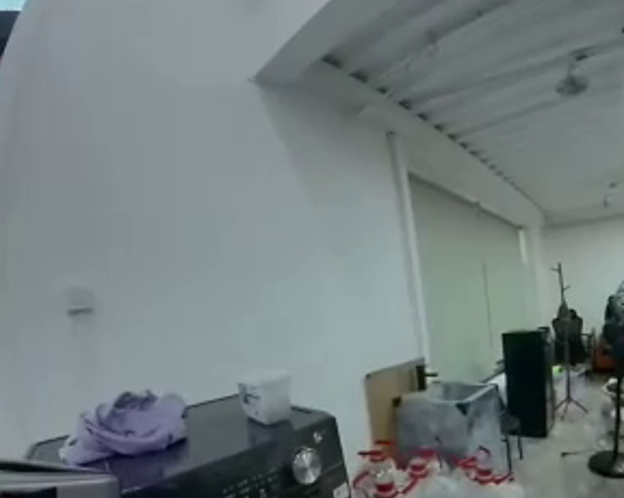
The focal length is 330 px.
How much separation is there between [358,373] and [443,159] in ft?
7.049

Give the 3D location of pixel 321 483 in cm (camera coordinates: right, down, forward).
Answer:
(0.6, 41.0, 47.7)

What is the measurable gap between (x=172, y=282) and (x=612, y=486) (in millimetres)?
2804

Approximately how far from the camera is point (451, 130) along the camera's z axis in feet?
9.207

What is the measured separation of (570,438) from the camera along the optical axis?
1.992 metres

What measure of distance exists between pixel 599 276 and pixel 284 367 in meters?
4.775

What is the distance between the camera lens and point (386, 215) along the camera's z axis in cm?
224.9

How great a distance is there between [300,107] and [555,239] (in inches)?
175.76

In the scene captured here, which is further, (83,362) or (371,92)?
(371,92)

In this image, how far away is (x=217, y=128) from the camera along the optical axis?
1587mm

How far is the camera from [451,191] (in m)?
3.202

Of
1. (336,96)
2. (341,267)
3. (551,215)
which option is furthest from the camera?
(551,215)

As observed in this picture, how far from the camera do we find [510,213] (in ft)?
12.902

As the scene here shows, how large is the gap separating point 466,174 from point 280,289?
100.63 inches

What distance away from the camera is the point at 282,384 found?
22.46 inches

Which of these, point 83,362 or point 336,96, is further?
point 336,96

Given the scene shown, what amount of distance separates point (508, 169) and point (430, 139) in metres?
1.437

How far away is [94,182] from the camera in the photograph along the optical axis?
1.207 metres

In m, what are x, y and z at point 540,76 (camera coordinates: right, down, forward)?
(1.516, -1.326, 1.985)

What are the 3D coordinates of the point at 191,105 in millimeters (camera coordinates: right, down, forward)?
(-555, -681, 1536)

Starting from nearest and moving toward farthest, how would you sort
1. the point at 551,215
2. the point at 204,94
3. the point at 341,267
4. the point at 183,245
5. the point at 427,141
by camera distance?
1. the point at 183,245
2. the point at 204,94
3. the point at 341,267
4. the point at 427,141
5. the point at 551,215

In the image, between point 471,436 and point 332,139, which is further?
point 332,139

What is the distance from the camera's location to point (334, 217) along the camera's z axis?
191.7cm
